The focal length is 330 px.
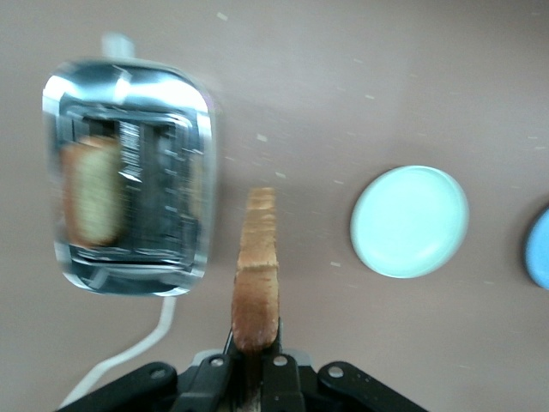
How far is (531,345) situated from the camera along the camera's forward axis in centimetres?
68.6

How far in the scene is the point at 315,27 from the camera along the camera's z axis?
1.591 ft

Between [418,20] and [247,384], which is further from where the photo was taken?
[418,20]

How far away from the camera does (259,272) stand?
5.49 inches

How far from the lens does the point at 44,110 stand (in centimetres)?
47.1

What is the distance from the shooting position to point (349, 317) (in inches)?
24.40

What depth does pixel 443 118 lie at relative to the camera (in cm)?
54.2

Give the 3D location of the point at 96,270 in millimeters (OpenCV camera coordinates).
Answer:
(-194, 66, 354)

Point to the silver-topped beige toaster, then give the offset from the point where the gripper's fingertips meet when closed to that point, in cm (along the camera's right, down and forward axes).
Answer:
(129,177), offset (-14.0, -9.5, 17.0)

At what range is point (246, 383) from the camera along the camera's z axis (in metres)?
0.125

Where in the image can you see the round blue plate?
(539, 249)

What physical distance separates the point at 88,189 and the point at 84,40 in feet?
0.903

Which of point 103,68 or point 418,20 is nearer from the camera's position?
point 103,68

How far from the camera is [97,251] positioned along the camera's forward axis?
349 mm

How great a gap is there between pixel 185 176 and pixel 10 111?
32.8 centimetres

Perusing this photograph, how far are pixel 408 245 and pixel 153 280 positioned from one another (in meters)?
0.433

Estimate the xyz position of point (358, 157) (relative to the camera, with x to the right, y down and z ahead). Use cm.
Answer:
(13.2, -8.5, 54.3)

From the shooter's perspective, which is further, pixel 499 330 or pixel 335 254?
pixel 499 330

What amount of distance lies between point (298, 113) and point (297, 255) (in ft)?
0.772
